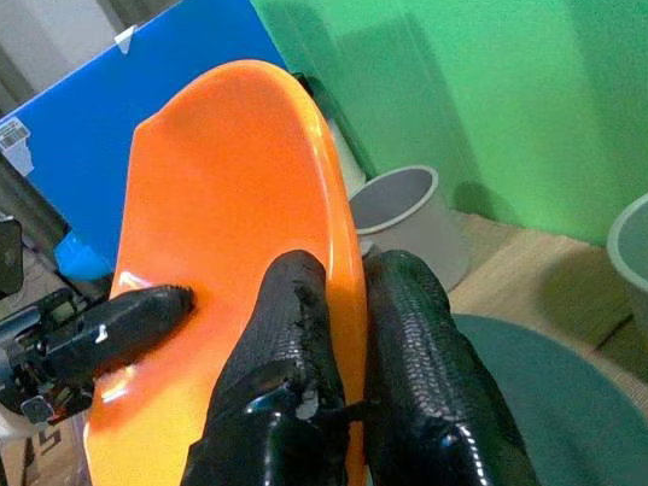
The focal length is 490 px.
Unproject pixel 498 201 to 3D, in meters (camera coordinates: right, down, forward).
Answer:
(0.143, -0.034, 0.405)

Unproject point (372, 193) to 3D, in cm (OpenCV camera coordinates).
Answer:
(4.1, -4.2, 41.9)

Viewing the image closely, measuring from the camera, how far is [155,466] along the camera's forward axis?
196 millimetres

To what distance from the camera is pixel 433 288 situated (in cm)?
8.1

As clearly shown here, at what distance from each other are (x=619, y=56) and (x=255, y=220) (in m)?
0.20

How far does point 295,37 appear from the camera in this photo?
53.2 centimetres

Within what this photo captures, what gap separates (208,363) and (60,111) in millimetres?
466

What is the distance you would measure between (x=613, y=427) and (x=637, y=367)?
6.1 centimetres

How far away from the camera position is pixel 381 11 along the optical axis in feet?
1.22

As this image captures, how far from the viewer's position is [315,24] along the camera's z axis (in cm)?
47.6

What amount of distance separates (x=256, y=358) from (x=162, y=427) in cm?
16.2

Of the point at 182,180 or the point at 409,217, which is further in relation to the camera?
the point at 409,217

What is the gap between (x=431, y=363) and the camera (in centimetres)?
6.6

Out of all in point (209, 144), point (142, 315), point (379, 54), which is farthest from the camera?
point (379, 54)

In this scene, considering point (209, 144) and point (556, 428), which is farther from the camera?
point (556, 428)

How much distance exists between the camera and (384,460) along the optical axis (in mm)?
63

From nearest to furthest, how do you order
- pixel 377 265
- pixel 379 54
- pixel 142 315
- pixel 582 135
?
pixel 377 265 → pixel 142 315 → pixel 582 135 → pixel 379 54

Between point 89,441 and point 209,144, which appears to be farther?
point 89,441

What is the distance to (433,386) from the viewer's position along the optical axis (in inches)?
2.48

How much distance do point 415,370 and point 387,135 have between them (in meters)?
0.45

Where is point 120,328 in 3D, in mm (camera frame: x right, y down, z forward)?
(-91, 38, 216)

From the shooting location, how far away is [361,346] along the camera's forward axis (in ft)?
0.25

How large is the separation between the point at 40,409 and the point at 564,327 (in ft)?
0.97
